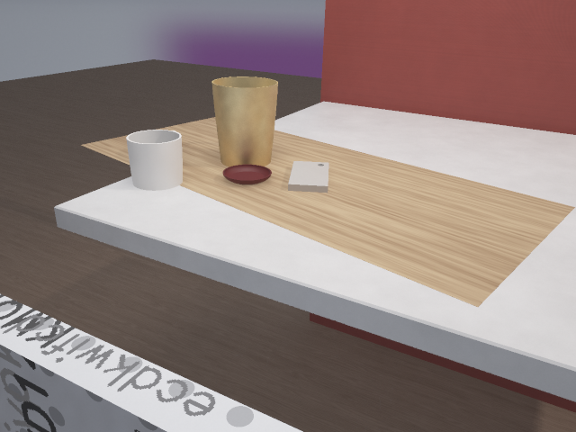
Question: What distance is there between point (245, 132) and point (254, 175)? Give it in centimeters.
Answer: ~6cm

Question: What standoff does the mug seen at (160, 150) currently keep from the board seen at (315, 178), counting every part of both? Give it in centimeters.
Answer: ~15cm

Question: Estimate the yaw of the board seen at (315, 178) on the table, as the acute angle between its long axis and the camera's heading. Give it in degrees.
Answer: ~4 degrees

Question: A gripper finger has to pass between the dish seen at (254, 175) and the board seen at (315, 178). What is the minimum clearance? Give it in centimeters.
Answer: ~3cm

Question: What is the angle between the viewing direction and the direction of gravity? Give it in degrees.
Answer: ~66 degrees

